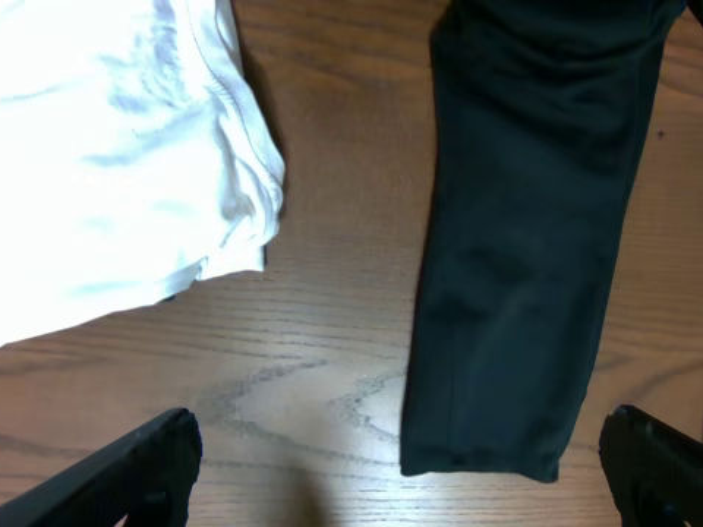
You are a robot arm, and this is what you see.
In the image, the white garment seen at 109,161 is, relative to the black trousers seen at 548,63, on the left.
Sliding the white garment seen at 109,161 over to the black trousers seen at 548,63 would move it in the image in this vertical direction: up.
